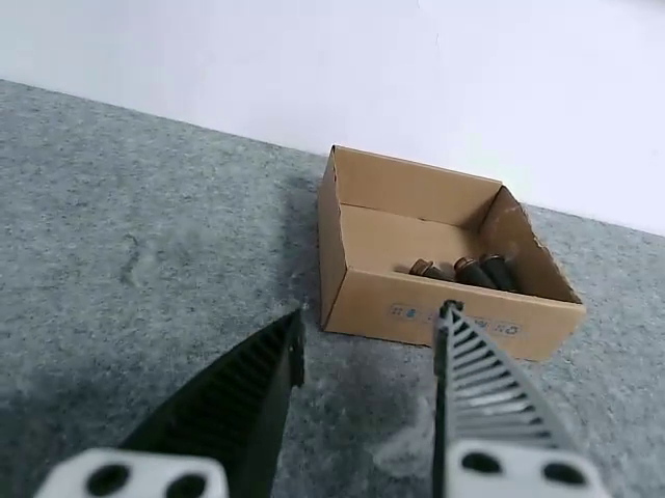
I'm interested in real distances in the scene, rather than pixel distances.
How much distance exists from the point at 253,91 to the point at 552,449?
0.404m

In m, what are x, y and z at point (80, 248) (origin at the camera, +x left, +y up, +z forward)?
(0.151, 0.000, 0.282)

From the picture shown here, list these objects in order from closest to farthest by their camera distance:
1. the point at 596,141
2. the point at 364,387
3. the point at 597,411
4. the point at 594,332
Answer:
1. the point at 364,387
2. the point at 597,411
3. the point at 594,332
4. the point at 596,141

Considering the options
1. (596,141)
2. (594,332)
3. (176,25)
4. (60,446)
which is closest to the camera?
(60,446)

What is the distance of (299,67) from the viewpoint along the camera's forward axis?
0.412 m

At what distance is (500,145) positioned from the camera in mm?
454

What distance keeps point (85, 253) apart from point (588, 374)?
0.326 metres

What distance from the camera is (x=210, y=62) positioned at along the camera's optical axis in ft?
1.347

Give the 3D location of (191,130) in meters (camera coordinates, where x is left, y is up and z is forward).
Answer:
(0.130, 0.109, 0.433)

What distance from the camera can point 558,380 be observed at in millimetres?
298

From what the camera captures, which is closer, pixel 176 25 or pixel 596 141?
pixel 176 25

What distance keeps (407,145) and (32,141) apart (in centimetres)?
31.6

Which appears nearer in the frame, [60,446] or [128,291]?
[60,446]

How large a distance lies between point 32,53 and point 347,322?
1.204ft

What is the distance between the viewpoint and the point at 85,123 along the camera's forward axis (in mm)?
394

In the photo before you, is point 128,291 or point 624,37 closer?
point 128,291

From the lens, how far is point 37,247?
10.81 inches

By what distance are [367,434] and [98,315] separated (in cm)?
15.2

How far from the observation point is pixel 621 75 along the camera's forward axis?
1.355 ft

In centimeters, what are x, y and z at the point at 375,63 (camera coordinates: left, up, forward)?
(-3.7, 16.0, 40.9)

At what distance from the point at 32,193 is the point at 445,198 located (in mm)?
305

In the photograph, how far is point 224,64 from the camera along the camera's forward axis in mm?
411

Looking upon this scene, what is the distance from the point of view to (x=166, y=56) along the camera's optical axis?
0.407 metres
